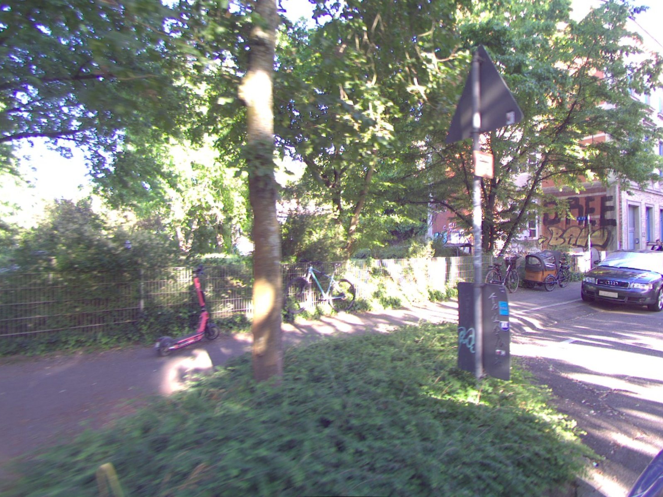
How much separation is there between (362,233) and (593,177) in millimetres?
11862

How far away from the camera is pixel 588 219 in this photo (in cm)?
1954

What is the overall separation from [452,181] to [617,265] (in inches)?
220

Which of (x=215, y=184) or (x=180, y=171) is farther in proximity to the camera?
(x=215, y=184)

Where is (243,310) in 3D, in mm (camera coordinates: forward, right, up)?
(8794, -1848, -1254)

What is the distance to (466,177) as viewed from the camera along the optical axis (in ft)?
48.5

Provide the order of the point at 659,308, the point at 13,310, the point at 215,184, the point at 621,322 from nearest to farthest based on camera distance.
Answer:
the point at 13,310 < the point at 621,322 < the point at 659,308 < the point at 215,184

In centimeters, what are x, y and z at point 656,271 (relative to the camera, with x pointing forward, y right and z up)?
(1001, 814, -57)

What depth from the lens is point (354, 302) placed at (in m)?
9.29

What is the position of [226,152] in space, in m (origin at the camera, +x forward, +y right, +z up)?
(15.05, -3.78, 3.36)

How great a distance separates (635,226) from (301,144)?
21925mm

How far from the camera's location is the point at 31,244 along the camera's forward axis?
6.09 metres

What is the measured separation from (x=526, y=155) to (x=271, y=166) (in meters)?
18.6

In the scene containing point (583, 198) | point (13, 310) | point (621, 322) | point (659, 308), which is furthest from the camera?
point (583, 198)

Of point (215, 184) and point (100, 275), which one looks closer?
point (100, 275)

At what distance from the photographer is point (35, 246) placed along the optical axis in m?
6.13

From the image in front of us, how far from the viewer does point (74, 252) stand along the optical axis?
636cm

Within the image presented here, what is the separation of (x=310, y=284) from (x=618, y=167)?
13.6 m

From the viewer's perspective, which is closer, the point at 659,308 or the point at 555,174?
the point at 659,308

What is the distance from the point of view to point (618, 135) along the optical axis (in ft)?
46.5

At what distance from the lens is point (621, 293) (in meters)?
9.92

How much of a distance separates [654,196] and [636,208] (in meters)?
1.96

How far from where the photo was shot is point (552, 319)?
348 inches
